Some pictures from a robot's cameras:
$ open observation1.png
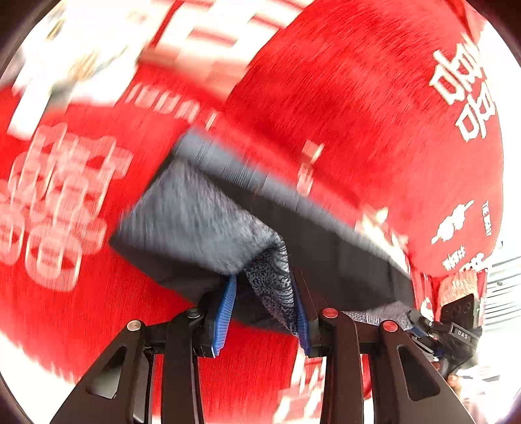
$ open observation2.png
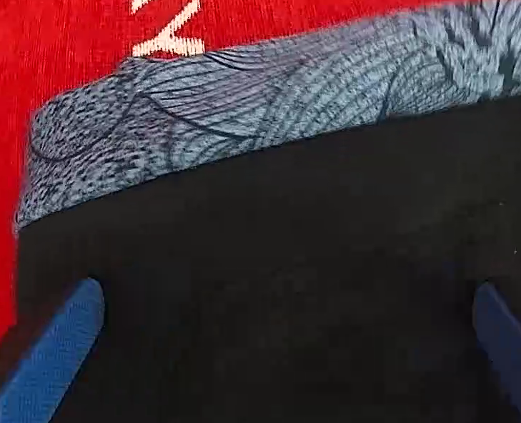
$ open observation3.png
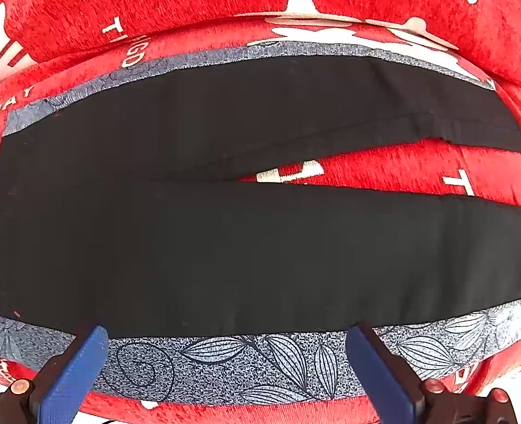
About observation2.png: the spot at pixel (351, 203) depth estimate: 11.1 cm.
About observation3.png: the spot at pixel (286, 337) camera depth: 19.8 cm.
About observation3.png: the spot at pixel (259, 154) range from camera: 25.2 cm.
